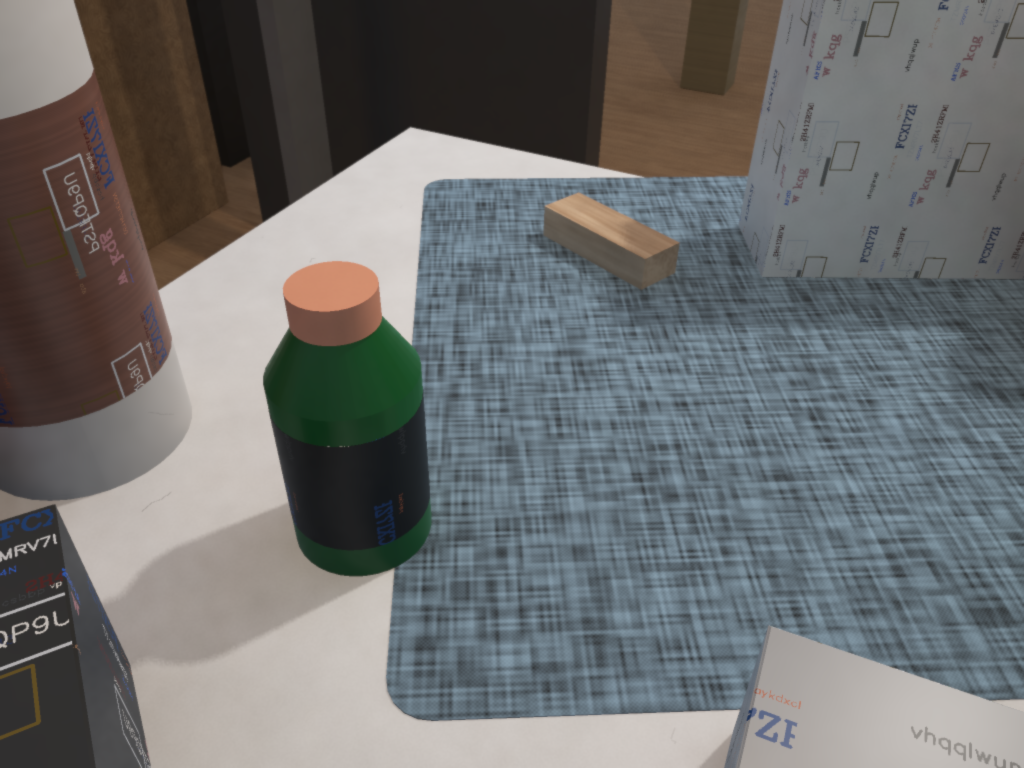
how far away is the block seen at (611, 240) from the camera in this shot 47.9 centimetres.
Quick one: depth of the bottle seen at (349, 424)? 27.0 centimetres.
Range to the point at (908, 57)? 41.0 centimetres.
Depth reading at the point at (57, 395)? 31.6 centimetres.
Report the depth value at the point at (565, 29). 141.3 centimetres.
